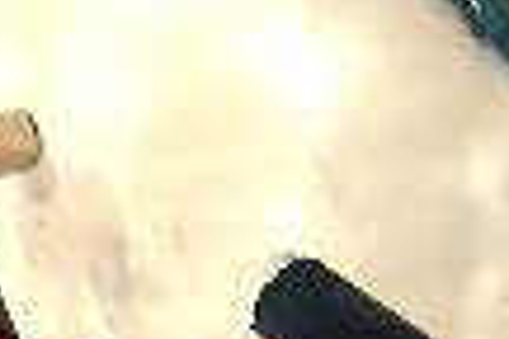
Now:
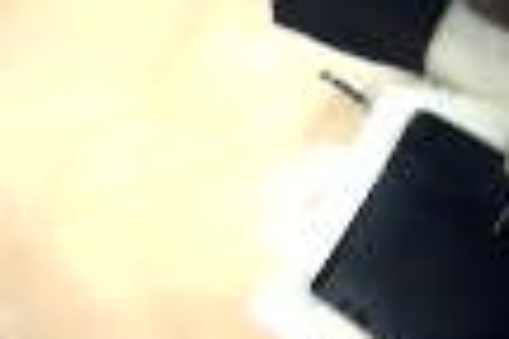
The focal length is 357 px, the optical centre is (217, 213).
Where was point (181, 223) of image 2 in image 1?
[322, 24]
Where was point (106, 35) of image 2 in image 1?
out of view
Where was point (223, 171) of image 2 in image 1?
[343, 8]
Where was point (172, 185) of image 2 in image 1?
[323, 12]
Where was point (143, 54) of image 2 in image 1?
out of view
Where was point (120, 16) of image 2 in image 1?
out of view
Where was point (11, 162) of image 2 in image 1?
[230, 1]
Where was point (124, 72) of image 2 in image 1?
out of view
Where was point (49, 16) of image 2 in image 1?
out of view
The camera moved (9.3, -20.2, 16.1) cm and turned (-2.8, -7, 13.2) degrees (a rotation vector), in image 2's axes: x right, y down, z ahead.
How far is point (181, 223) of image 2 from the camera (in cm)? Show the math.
Same point in image 1: (322, 24)
Lens distortion: too large to triangulate
Depth ≈ 10.3 cm
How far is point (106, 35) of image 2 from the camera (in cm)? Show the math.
Same point in image 1: out of view, so can't triangulate
Depth ≈ 8.9 cm
